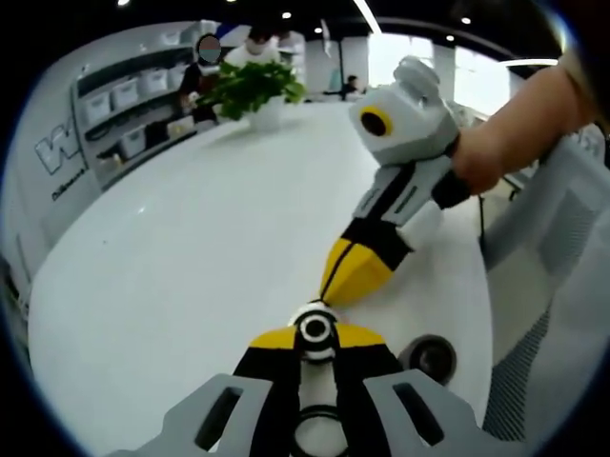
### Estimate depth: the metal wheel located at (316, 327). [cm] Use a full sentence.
In this image, the depth of the metal wheel located at (316, 327) is roughly 12.0 centimeters.

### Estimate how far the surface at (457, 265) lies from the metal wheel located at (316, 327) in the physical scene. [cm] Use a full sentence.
The 3D distance between the metal wheel located at (316, 327) and the surface at (457, 265) comes to 15.8 centimeters.

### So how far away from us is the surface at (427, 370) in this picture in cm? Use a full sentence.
The range from the camera to the surface at (427, 370) is 8.8 centimeters.

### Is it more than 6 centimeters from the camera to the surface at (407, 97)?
Yes.

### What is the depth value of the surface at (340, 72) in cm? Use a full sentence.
The range from the camera to the surface at (340, 72) is 142.5 centimeters.

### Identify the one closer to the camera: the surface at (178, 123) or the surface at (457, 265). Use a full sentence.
Of the surface at (178, 123) and the surface at (457, 265), the lower depth value goes to the surface at (457, 265).

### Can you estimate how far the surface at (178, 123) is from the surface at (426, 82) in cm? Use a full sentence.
The distance separating the surface at (426, 82) and the surface at (178, 123) is roughly 246.6 centimeters.

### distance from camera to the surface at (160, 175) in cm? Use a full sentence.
The z-distance from the camera to the surface at (160, 175) is 46.7 centimeters.

